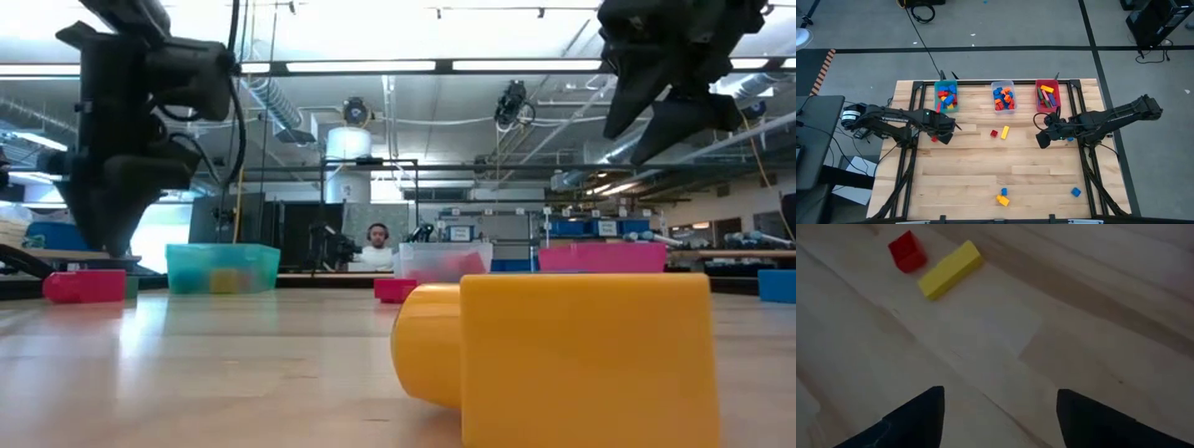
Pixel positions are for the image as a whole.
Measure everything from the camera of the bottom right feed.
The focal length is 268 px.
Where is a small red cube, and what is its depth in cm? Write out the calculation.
Location: (905, 249)
Edges: (898, 238), (916, 269)
Size in pixels = sqrt((916 - 898)^2 + (269 - 238)^2) = 36 px
Real size: about 3.8 cm
Depth = focal length * real size / size in pixels = 268 * 3.8 / 36 = 28.3 cm
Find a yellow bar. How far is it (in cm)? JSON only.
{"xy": [950, 269], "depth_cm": 28.0}
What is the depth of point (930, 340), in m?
0.290
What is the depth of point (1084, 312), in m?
0.242
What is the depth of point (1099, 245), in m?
0.248
